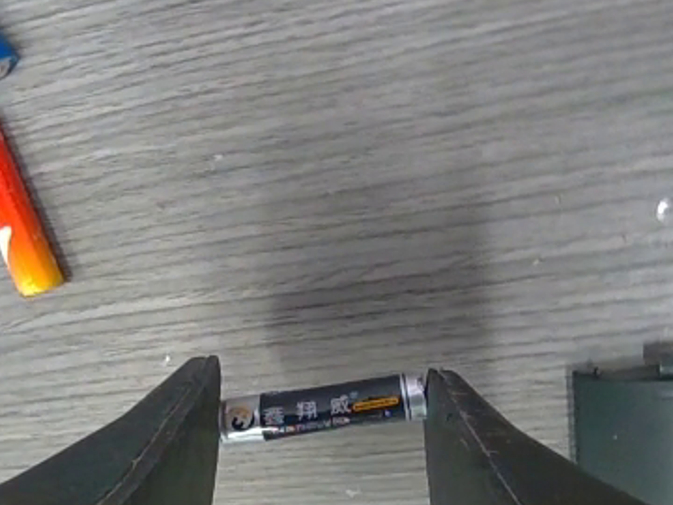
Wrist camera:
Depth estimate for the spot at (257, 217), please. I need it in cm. 16.2 cm
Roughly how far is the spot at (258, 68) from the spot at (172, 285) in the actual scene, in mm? 52 mm
